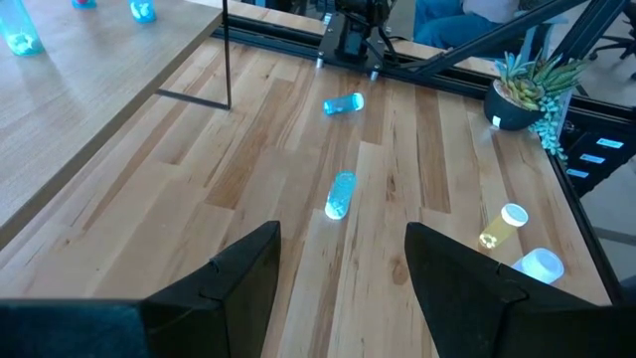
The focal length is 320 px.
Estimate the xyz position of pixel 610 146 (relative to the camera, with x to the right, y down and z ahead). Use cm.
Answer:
(56.7, -6.8, 62.1)

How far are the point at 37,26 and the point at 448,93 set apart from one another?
1.970 feet

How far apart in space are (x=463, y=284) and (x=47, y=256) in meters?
0.37

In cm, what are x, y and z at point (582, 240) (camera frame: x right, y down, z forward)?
(34.7, 7.7, 42.0)

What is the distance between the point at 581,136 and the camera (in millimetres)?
620

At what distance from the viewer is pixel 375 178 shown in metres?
0.44

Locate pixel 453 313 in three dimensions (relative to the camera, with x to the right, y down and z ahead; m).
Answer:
(0.032, 0.032, 0.077)

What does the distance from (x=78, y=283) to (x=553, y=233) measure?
0.55 meters

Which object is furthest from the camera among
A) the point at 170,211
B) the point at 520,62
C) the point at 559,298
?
the point at 520,62

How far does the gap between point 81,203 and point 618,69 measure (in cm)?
415.0

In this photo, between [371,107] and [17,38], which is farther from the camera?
[371,107]

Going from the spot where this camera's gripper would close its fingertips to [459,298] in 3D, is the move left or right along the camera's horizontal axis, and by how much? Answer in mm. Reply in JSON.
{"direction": "right", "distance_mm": 22}

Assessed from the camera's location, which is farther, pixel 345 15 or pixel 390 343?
pixel 345 15

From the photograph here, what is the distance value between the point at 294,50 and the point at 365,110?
19.8 centimetres

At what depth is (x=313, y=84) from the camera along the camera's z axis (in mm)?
567

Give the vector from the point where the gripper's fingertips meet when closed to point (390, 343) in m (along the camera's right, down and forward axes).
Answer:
(0.055, 0.132, 0.190)

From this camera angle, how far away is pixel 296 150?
0.45 metres

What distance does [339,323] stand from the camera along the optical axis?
30.4 centimetres

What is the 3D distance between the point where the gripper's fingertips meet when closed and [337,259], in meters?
0.25

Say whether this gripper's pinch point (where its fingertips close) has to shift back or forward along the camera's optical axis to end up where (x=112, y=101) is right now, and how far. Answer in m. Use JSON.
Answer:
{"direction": "forward", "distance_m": 0.140}

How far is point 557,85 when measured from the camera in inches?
20.02

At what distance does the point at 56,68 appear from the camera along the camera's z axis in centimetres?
26.6

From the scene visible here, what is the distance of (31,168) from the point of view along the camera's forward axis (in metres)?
0.20

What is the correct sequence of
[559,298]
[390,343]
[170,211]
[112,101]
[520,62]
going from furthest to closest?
[520,62]
[170,211]
[390,343]
[112,101]
[559,298]

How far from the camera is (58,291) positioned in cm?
28.3

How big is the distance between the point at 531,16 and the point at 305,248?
501 millimetres
